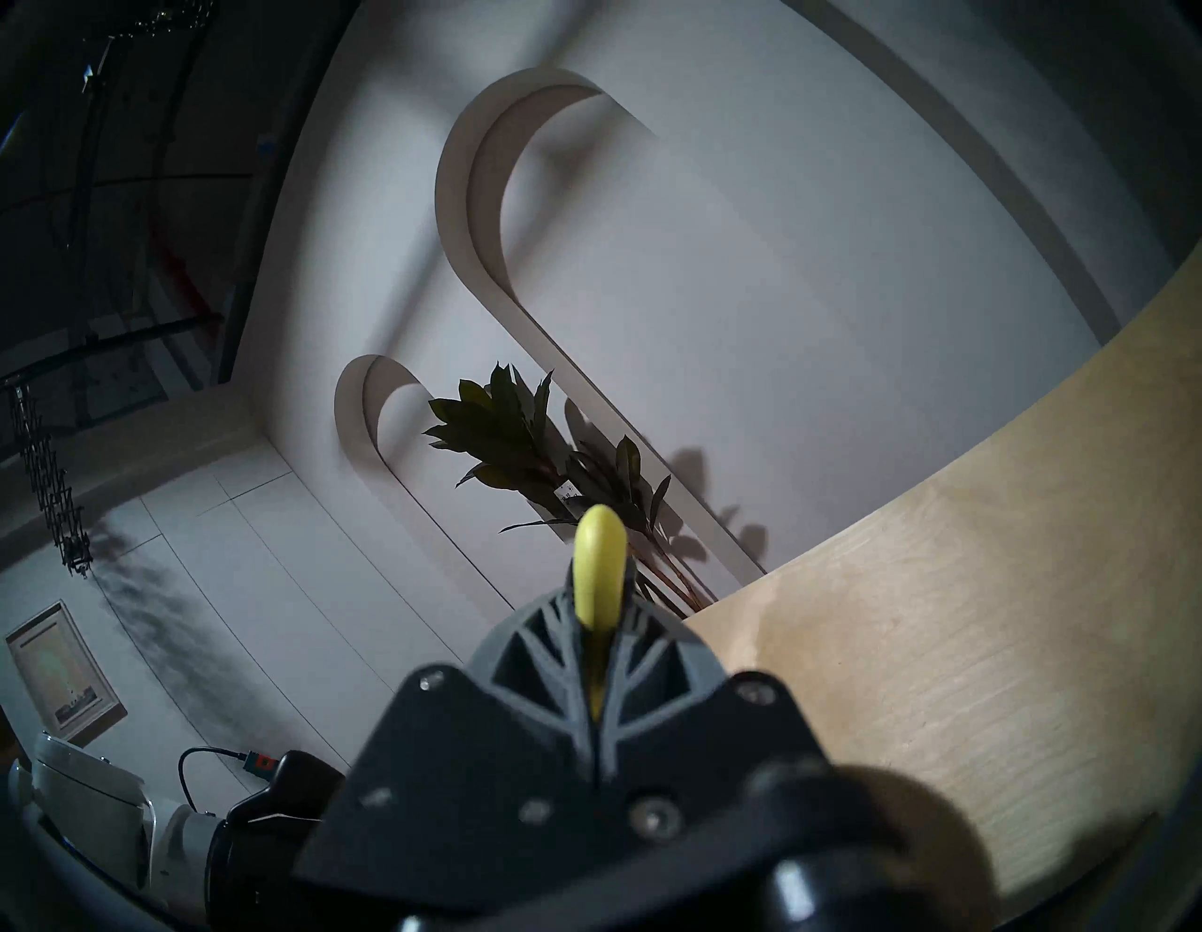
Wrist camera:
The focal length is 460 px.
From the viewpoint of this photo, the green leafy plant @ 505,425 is 150.9 cm away.
